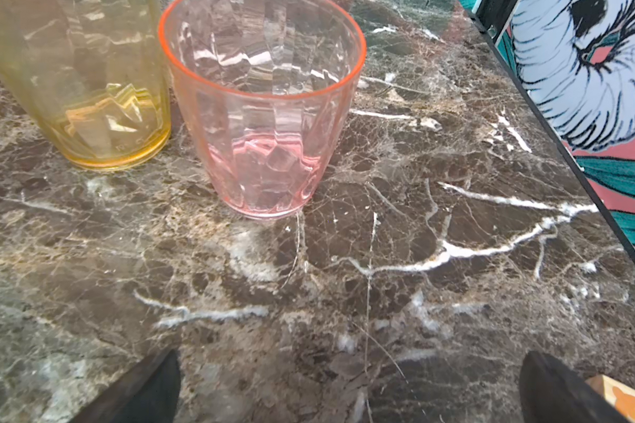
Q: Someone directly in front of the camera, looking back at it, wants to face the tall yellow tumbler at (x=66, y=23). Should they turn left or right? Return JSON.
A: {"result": "right"}
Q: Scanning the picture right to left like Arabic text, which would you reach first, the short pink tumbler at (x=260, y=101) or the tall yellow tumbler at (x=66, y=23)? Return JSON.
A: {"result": "the short pink tumbler"}
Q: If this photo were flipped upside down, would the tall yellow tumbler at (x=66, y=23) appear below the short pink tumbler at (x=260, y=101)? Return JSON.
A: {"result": "yes"}
